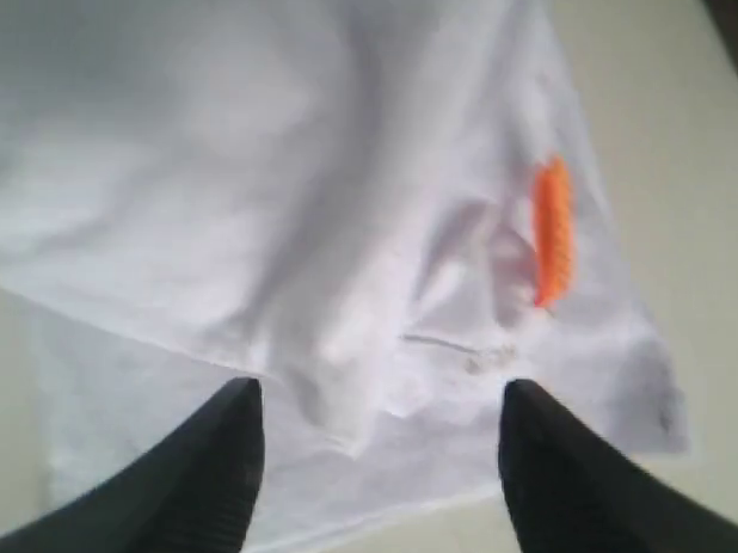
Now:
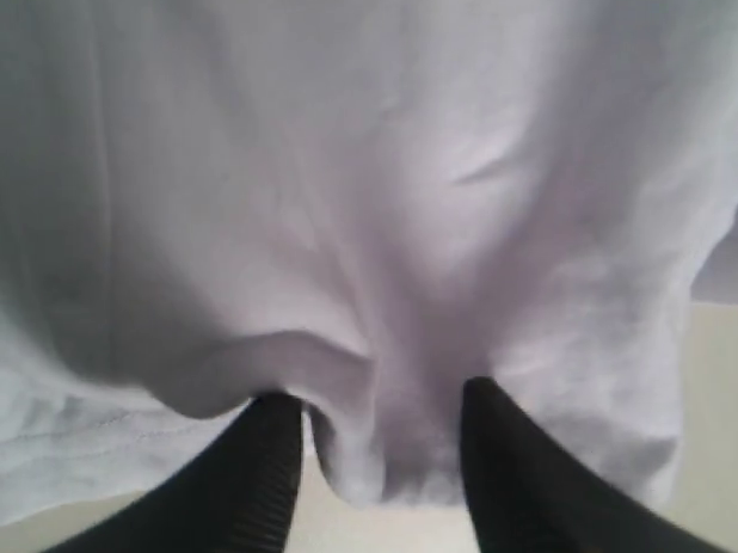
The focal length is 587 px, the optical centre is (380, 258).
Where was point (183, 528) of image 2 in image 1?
on the gripper
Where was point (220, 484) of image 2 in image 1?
on the gripper
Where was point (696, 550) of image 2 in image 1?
on the gripper
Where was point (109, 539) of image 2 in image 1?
on the gripper
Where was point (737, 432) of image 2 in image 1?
out of view
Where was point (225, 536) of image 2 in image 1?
on the gripper
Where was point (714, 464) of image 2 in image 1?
out of view
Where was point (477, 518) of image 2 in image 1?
on the gripper
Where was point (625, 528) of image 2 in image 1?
on the gripper
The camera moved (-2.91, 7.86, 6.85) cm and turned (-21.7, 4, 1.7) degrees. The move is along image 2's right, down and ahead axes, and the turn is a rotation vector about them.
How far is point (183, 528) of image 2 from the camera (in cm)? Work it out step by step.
Same point in image 1: it moves with the camera, so can't triangulate
Estimated depth ≈ 6.7 cm
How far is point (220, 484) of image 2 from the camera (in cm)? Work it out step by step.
Same point in image 1: it moves with the camera, so can't triangulate
Estimated depth ≈ 7.8 cm
